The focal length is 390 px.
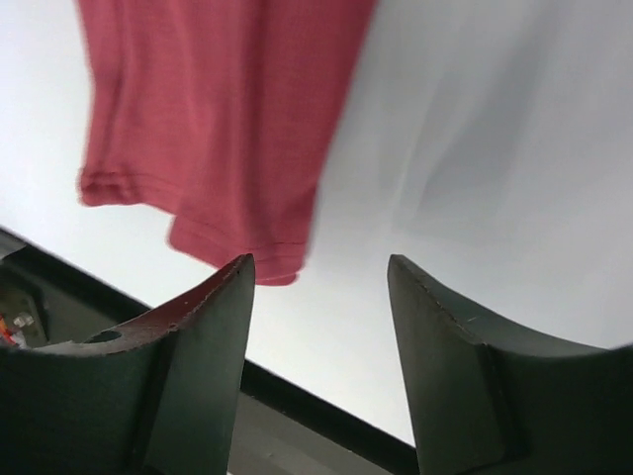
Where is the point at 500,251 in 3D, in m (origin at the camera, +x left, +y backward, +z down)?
(-0.074, -0.158, 0.005)

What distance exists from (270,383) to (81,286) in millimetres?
178

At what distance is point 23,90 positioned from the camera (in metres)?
0.229

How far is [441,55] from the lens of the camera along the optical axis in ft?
0.430

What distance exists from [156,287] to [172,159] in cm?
12.1

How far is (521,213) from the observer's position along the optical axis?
0.481 ft

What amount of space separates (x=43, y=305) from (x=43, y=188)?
0.380 ft

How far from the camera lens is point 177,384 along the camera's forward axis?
0.226 feet

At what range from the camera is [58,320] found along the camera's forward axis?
0.331 m

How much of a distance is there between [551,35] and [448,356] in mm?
104

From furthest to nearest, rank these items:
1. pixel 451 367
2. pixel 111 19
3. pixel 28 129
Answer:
pixel 28 129, pixel 111 19, pixel 451 367

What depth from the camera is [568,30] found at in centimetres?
11.4

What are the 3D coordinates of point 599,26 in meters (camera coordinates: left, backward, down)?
(-0.081, -0.111, -0.062)

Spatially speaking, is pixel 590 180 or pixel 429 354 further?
pixel 590 180

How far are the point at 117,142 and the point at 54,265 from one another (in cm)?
18.3

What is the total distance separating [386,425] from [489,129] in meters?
0.197

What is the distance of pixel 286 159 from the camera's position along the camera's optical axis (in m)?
0.165

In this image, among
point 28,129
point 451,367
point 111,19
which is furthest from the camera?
point 28,129

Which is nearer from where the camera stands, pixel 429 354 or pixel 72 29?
pixel 429 354

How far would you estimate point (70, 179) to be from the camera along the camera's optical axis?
0.255 metres

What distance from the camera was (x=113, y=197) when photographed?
0.713 feet

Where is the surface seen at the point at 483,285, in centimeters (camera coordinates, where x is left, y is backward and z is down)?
(-7.1, -16.9, 2.0)

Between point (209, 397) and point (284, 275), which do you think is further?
point (284, 275)
